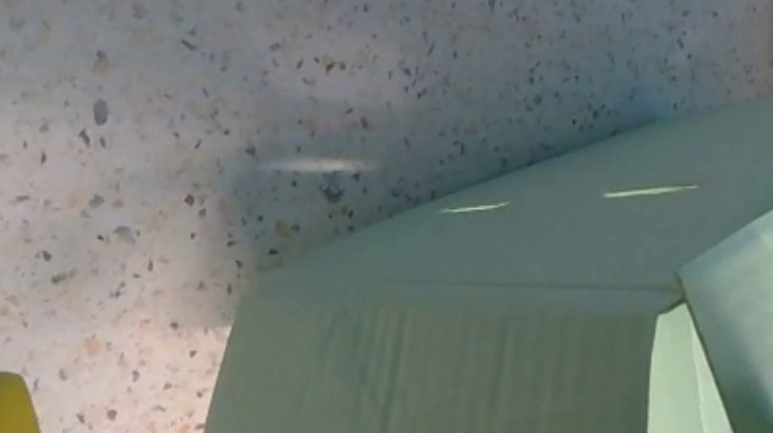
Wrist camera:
Tell me whether the creased box at (558, 316) is above or below the gripper axis in the wrist view, and how far. A rough figure will do.
=> The vertical component of the creased box at (558, 316)'s offset from the gripper axis, in the wrist image, is 3mm up.
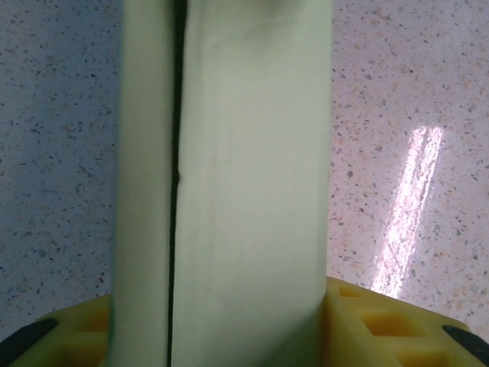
Tell me whether the box at (244, 168) is above or below the gripper axis in the wrist view, and how far. A rough figure will do.
=> The vertical component of the box at (244, 168)'s offset from the gripper axis, in the wrist image, is 46mm up.
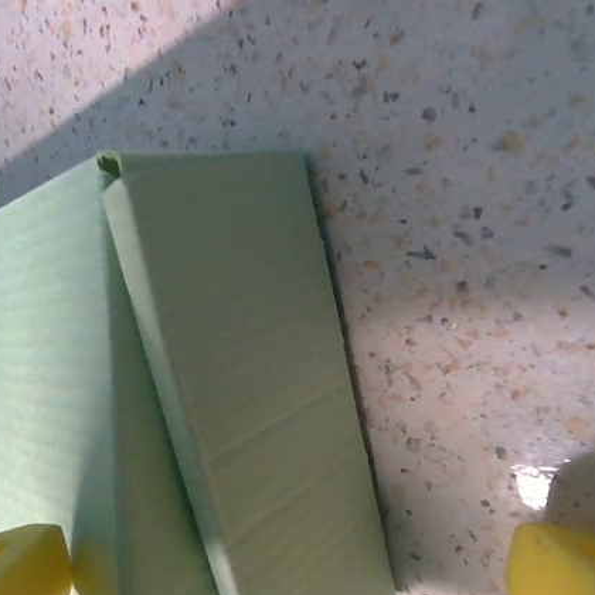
Tell me whether the box at (241, 411) is above or below the gripper axis in the wrist view, and how far. A rough figure will do.
=> The vertical component of the box at (241, 411)'s offset from the gripper axis, in the wrist image, is 21mm up.
